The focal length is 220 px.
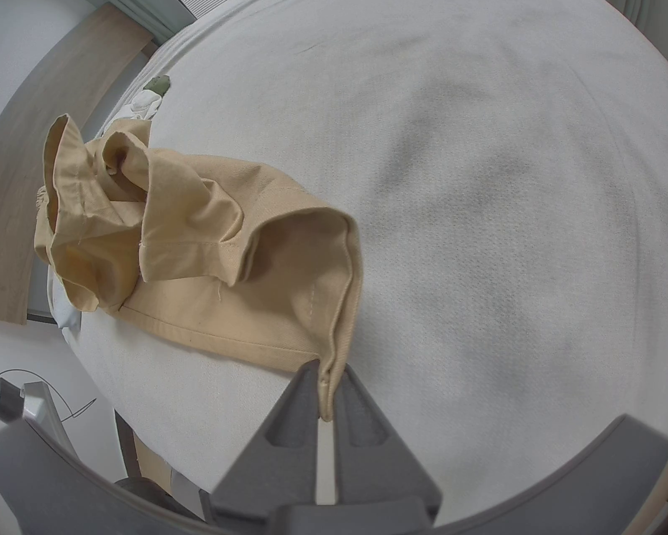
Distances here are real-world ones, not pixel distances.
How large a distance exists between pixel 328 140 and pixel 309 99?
5.7cm

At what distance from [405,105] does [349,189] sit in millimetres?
74

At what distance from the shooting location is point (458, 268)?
0.325 ft

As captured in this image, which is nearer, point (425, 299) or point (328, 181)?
point (425, 299)

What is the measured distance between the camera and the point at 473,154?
0.102 meters

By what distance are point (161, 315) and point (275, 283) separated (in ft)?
0.401

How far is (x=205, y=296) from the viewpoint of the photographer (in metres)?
0.136

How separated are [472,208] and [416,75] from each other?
0.114 m

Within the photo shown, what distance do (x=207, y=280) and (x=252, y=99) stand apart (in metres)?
0.187

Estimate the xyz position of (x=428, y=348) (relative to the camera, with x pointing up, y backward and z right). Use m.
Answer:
(-0.039, -0.097, 0.045)

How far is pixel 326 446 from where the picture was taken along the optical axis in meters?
0.105

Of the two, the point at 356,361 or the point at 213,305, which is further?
the point at 213,305

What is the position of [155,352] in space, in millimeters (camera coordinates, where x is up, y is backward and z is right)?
(-81, -157, -162)

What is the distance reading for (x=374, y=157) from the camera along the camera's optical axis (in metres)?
0.122

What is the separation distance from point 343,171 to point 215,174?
7.9 centimetres

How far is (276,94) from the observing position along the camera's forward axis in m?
0.166

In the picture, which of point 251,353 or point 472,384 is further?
point 251,353

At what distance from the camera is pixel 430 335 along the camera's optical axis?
0.098 m

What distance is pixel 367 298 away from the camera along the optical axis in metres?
0.111

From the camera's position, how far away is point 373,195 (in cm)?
11.8

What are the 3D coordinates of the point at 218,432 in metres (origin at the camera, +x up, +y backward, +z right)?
(-0.122, -0.125, -0.082)
